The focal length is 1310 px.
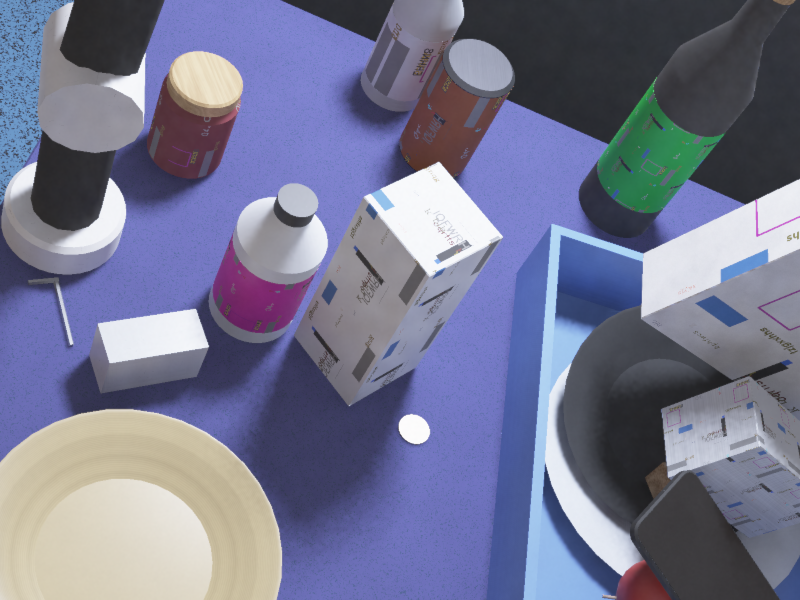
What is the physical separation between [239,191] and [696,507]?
1.492ft

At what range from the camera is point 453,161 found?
116.7cm

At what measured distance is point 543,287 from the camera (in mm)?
1072

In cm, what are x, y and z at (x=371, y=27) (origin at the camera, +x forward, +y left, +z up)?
(144.7, 3.1, 30.1)

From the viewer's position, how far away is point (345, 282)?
3.156 ft

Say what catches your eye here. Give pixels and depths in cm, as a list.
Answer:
- box [739, 453]: 94.6 cm
- can [457, 106]: 111.0 cm

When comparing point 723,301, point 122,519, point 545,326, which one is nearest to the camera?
point 122,519

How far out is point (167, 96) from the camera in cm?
103.8

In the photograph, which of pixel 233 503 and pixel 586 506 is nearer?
pixel 233 503

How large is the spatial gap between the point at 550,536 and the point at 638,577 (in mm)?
89

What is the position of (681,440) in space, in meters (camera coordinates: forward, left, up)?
(0.987, -0.212, -0.106)

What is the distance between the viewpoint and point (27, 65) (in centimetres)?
214.7

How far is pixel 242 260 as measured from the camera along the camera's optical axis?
962mm

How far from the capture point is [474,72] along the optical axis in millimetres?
1104

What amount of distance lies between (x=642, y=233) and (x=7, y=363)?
1.968 feet

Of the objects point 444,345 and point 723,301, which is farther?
point 444,345

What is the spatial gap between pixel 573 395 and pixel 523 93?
0.510 meters

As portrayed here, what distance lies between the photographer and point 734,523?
3.384ft
